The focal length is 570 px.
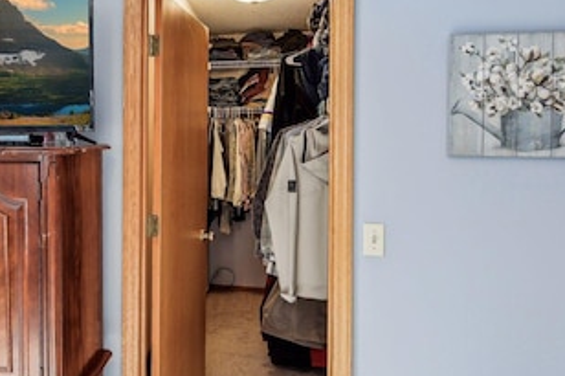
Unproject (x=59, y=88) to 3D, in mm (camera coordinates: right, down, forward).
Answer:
(-769, -340, 1849)

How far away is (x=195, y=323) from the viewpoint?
9.52 feet

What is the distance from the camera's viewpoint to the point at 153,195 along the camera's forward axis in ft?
7.36

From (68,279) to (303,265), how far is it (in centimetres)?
137

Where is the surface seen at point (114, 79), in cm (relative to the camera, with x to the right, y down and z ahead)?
(-65, -42, 209)

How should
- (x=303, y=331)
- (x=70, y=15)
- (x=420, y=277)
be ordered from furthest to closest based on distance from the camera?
(x=303, y=331), (x=420, y=277), (x=70, y=15)

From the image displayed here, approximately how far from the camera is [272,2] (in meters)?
3.92

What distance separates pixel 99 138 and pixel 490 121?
137 cm

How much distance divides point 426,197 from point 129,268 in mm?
1101

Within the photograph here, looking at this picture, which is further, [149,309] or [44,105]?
[149,309]

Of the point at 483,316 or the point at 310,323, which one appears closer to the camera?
the point at 483,316

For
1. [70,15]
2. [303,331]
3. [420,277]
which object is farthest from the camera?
[303,331]

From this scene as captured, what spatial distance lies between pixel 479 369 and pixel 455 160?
70 cm

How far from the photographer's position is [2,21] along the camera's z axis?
1.79m

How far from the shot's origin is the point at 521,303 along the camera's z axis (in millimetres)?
2103

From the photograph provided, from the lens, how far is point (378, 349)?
2138 mm

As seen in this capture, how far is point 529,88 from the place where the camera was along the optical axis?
1.99m

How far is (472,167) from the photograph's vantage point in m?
2.07

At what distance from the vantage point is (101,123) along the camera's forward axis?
2107 millimetres

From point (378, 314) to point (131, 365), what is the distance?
3.07 ft

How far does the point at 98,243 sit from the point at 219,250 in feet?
11.0

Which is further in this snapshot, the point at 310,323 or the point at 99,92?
the point at 310,323

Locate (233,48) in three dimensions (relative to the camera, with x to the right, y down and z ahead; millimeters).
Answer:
(-443, -1241, 5003)
